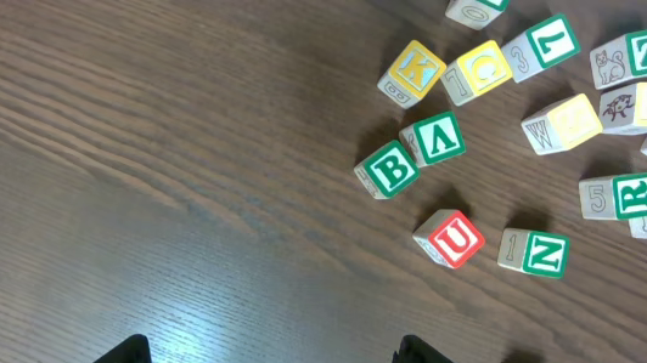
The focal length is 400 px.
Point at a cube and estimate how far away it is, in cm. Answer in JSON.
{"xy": [450, 238], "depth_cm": 27.0}
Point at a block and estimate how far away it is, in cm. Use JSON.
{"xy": [417, 68], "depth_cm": 26.6}
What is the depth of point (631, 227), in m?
0.299
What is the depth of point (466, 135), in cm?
29.8
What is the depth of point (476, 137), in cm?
29.8
